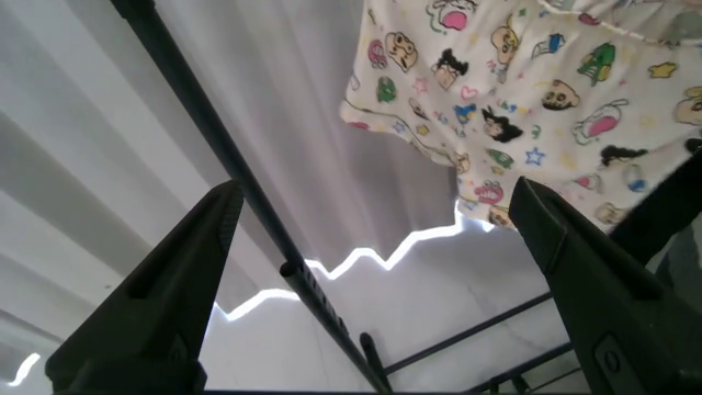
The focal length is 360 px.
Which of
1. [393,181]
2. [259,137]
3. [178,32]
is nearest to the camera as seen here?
[178,32]

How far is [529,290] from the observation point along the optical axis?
3.557 feet

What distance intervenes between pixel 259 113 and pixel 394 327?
29.44 inches

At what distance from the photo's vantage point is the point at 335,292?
4.009 feet

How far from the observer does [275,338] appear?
1.166 metres

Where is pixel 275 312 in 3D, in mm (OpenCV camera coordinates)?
(-256, 385, 1224)

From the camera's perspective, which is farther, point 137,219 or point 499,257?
point 499,257

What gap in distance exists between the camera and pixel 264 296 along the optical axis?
4.122 feet

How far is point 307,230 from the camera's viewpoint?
3.721ft

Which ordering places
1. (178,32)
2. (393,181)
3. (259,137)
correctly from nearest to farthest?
(178,32) < (259,137) < (393,181)

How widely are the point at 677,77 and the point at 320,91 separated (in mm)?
632

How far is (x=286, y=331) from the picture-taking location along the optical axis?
117.2cm

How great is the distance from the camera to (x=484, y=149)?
0.514 metres

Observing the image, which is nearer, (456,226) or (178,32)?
(178,32)

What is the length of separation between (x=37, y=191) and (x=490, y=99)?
2.990 ft

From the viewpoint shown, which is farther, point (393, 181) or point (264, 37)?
point (393, 181)

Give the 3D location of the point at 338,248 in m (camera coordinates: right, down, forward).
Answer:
(-0.040, 0.166, 1.232)

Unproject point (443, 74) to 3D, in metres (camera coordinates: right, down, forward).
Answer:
(0.124, -0.167, 0.468)

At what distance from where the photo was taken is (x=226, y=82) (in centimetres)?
74.7

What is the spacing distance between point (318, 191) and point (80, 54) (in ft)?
2.023

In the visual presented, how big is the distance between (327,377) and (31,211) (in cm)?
86.0

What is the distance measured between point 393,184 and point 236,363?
76.4cm

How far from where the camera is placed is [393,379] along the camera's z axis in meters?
1.018
